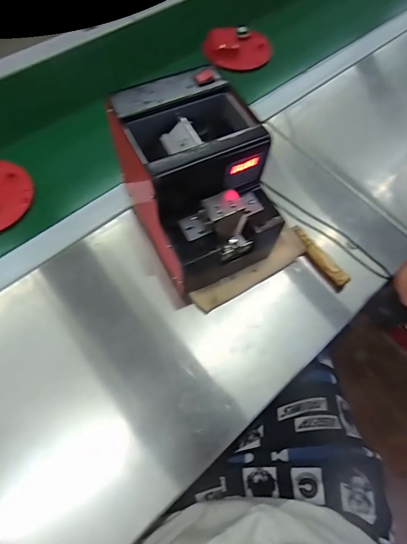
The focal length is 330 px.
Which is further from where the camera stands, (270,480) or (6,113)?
(6,113)

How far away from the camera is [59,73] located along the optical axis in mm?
563

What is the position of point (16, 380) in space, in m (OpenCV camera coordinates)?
(-0.308, 0.179, 0.544)

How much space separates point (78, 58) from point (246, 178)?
43.2 centimetres

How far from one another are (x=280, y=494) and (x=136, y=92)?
513mm

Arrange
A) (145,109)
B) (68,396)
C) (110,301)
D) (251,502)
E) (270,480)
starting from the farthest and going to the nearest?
(110,301) → (68,396) → (270,480) → (251,502) → (145,109)

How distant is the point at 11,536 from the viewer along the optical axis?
47.5 centimetres

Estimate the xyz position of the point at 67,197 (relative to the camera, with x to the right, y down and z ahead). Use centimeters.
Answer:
(-25.3, -13.8, 61.3)

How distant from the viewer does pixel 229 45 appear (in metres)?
0.584

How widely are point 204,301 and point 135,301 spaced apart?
0.417 m

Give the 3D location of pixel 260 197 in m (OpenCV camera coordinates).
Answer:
(0.062, -0.081, 0.360)

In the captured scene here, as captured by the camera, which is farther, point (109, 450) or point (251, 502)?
point (109, 450)

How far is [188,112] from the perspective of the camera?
369 millimetres

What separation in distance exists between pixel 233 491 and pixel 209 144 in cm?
43.6

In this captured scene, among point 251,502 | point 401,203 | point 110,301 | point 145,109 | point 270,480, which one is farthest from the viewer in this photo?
point 401,203

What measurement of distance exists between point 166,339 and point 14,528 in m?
0.422

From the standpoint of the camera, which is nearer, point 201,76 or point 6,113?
point 201,76

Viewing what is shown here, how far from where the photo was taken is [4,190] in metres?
0.442

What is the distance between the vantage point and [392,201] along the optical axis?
3.104ft

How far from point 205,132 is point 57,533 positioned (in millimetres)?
643

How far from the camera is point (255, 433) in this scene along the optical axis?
0.528 meters

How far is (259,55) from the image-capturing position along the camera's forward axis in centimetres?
59.9

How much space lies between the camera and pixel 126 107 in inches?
12.52
